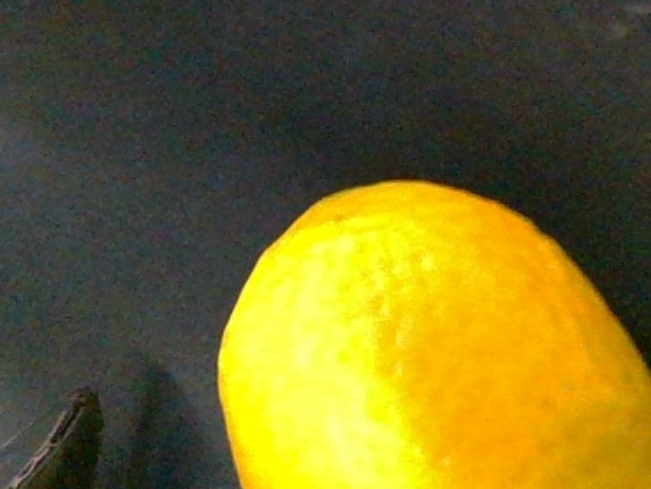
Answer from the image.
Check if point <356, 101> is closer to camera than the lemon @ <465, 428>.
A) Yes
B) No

B)

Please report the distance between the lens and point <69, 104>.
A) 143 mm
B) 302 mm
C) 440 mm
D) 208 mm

A)

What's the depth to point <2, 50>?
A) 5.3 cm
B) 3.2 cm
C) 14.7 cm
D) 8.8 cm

C)

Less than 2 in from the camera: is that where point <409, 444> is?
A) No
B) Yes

A)

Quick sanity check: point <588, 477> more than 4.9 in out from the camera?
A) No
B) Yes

A)

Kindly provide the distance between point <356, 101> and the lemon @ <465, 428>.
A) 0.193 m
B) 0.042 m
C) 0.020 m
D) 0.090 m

D)

